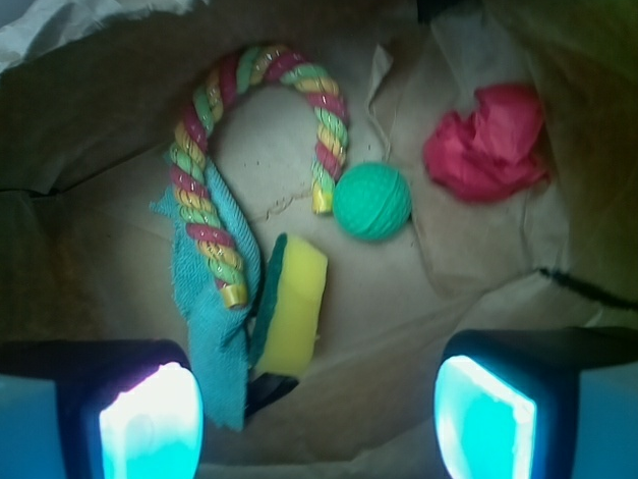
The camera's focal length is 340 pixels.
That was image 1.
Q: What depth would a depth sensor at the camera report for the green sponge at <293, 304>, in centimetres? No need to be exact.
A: about 16 cm
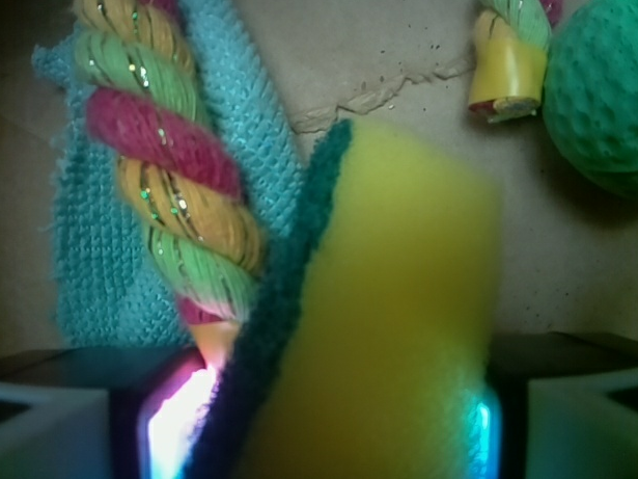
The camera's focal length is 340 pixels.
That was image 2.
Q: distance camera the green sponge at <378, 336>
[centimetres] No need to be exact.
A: about 7 cm
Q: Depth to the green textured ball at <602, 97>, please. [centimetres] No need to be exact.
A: about 5 cm
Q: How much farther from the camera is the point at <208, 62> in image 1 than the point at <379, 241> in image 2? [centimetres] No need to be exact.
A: 10 cm
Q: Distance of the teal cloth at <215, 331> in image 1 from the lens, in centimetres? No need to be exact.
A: about 16 cm
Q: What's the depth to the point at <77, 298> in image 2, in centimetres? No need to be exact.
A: about 6 cm
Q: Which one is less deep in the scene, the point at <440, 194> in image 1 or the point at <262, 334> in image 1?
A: the point at <262, 334> in image 1
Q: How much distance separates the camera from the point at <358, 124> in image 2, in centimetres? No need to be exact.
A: about 7 cm
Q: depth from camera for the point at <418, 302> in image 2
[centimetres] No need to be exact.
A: about 7 cm
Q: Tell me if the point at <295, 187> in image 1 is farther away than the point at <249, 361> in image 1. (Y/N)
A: Y
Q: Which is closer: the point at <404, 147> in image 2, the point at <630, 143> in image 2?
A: the point at <630, 143> in image 2
